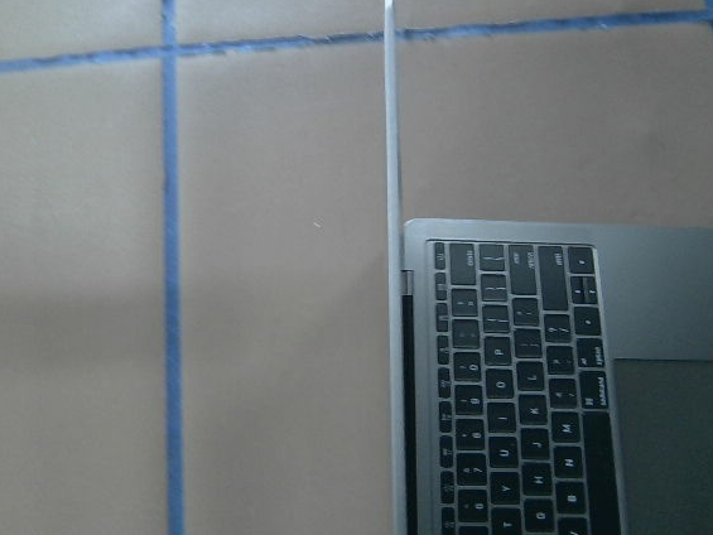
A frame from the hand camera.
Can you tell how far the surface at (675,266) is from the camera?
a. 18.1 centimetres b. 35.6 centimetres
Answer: b
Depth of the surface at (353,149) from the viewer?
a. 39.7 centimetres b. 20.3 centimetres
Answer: a
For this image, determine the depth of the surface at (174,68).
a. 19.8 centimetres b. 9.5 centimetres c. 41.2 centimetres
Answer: c
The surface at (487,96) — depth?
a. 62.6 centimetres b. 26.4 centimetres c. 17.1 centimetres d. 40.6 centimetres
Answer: d
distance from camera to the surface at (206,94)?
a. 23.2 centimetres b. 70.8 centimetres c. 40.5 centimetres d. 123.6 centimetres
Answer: c
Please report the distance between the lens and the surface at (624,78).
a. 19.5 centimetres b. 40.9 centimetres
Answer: b
